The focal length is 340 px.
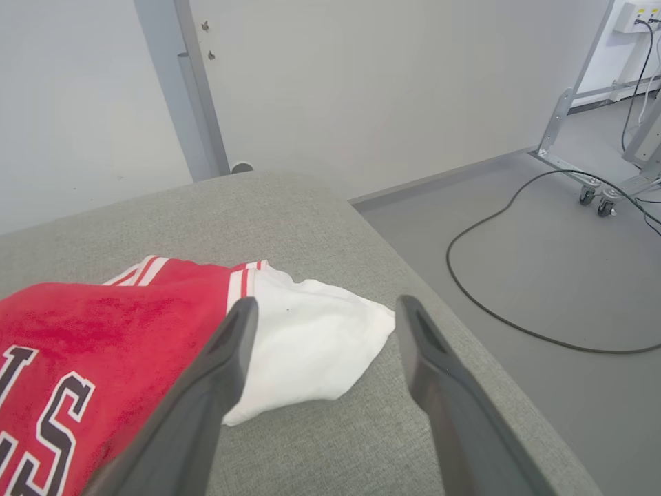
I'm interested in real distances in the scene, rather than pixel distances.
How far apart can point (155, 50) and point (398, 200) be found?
2.139 feet

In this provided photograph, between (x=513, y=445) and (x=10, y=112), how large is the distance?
0.585 m

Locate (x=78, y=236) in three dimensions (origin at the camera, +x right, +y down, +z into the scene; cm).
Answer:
(-26.4, -1.2, 34.2)

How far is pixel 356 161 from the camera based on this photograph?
0.743m

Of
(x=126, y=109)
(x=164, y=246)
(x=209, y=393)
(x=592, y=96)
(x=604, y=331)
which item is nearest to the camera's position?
(x=209, y=393)

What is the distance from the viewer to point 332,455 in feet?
0.684

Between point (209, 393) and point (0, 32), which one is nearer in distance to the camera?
point (209, 393)

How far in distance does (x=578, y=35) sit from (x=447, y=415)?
105.7 centimetres

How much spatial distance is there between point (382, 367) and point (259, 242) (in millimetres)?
168

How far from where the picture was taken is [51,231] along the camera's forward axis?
351 mm

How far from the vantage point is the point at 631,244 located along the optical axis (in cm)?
79.8

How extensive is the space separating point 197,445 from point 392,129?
0.742 meters

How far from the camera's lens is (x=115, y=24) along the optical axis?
406 mm

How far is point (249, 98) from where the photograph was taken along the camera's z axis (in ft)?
1.831

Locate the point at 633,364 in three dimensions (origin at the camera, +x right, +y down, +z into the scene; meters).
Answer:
(0.515, 0.199, 0.578)

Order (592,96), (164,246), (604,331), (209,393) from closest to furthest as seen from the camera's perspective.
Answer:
(209,393), (164,246), (604,331), (592,96)

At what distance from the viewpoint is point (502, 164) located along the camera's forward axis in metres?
1.040

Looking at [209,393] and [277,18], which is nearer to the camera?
[209,393]

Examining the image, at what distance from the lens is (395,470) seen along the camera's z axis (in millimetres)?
206

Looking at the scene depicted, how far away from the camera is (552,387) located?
21.95 inches

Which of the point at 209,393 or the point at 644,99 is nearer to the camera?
the point at 209,393

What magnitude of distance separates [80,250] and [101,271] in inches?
1.91

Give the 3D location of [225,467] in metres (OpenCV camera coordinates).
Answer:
(-0.063, 0.131, 0.198)
